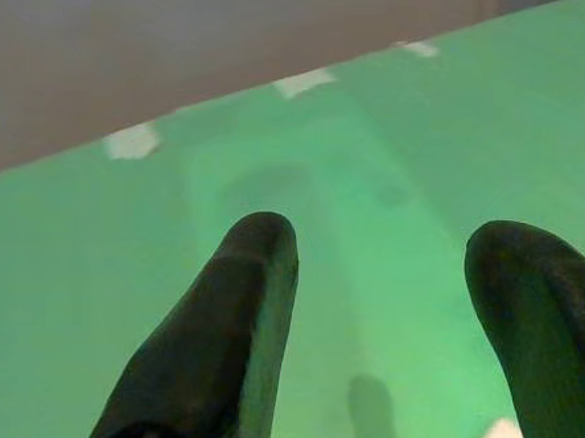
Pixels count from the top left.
> Tell which is farther away: the spot at <559, 346> or the spot at <429, 160>.
a) the spot at <559, 346>
b) the spot at <429, 160>
b
> From the camera, how far is the spot at <382, 161>?
a) 31.6 cm
b) 63.8 cm
a
> Find the depth of the spot at <79, 234>.
a) 13.2 cm
b) 20.5 cm
c) 31.9 cm
c
> Let me know the depth of the spot at <322, 169>.
a) 20.7 cm
b) 13.4 cm
c) 32.0 cm
c
> Please compute the straight-line distance between the spot at <118, 197> and the spot at <382, 161>.
a) 7.6 cm
b) 16.0 cm
c) 3.6 cm
d) 1.7 cm
b
> Estimate the camera's range to the spot at <387, 90>.
a) 73.7 cm
b) 37.8 cm
c) 143.4 cm
b
